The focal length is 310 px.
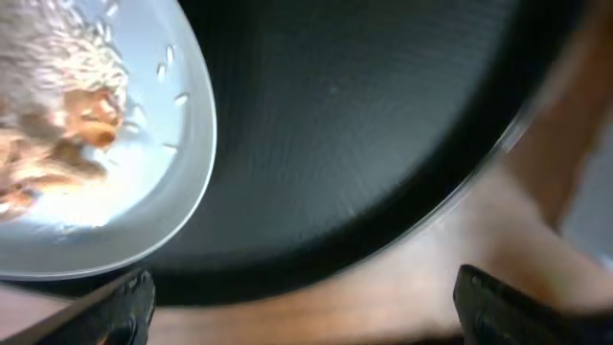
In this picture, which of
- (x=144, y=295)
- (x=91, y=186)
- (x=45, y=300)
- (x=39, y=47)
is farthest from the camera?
(x=45, y=300)

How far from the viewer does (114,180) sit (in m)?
0.158

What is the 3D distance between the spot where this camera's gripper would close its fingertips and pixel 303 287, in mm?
137

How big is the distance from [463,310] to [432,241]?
13.9 cm

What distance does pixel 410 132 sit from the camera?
17.2cm

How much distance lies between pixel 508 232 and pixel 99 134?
0.870 feet

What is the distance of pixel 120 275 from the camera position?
0.659 feet

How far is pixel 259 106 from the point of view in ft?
0.511

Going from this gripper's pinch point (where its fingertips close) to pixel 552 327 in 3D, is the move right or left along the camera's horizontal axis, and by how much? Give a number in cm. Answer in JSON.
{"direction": "right", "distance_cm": 4.9}

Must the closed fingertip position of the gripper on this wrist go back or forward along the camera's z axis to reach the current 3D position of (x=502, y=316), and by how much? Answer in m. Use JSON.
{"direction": "back", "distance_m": 0.022}

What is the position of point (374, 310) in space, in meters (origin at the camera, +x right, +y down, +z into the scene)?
(0.056, 0.115, 0.259)

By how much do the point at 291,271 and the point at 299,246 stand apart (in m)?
0.021

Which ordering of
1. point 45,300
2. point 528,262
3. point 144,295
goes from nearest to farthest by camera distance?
point 144,295 → point 45,300 → point 528,262

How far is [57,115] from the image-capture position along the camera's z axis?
13.2 cm

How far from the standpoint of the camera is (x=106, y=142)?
0.145m

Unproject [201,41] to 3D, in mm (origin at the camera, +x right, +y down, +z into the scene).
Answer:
(-47, -59, 138)

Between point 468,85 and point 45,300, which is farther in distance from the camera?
point 45,300

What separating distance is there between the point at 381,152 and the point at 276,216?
0.242ft

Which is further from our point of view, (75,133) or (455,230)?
(455,230)

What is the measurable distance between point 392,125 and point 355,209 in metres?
0.058

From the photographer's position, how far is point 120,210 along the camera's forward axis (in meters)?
0.169

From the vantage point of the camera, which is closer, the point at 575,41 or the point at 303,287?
the point at 575,41

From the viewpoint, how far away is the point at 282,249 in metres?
0.207

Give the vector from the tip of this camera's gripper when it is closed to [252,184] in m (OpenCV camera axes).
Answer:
(-0.031, -0.027, 0.083)

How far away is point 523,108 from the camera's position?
0.157m

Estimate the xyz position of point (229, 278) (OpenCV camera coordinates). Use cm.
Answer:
(-5.3, 7.2, 21.2)
